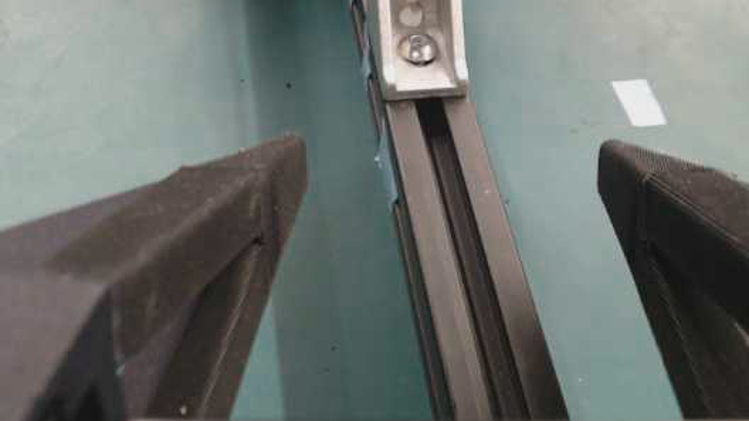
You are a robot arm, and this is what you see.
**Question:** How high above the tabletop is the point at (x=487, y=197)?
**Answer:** roughly 3.6 cm

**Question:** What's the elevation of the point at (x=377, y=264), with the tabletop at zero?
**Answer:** roughly 0.0 cm

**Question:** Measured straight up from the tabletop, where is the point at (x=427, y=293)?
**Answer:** roughly 3.6 cm

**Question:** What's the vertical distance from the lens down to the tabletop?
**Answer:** roughly 17.8 cm

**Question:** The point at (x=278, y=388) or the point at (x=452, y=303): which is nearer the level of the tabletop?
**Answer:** the point at (x=278, y=388)

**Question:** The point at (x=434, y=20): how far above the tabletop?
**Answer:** roughly 4.0 cm

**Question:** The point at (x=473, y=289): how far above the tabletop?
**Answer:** roughly 3.5 cm

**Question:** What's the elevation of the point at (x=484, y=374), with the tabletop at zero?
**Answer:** roughly 3.5 cm

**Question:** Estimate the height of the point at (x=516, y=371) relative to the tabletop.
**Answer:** roughly 3.6 cm

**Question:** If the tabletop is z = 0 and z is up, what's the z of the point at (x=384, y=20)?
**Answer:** roughly 4.7 cm

